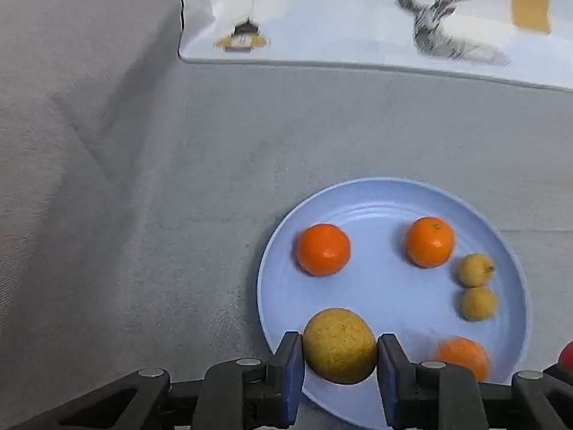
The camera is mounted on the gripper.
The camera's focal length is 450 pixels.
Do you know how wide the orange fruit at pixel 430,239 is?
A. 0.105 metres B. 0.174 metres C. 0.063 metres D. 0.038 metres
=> D
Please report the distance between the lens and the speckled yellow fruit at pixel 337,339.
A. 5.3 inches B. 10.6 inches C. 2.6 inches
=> A
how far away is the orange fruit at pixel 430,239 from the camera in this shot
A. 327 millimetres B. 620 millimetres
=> A
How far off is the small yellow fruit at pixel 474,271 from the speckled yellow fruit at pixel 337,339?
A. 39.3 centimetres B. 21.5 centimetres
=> B
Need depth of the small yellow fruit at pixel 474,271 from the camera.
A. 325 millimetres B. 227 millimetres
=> A
